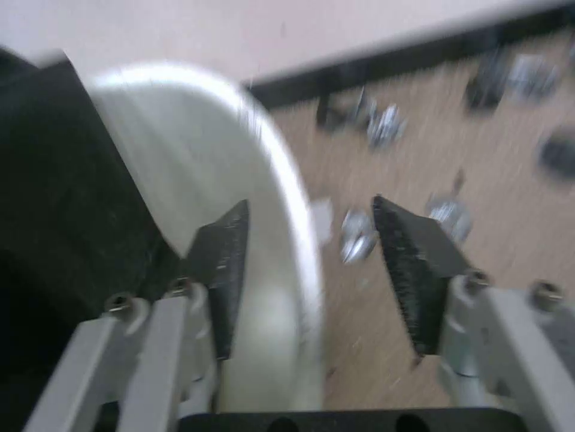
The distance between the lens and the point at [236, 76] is 473 millimeters.
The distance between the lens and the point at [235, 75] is 473 millimeters.
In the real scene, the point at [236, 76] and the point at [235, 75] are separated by 2 millimeters, point to point.
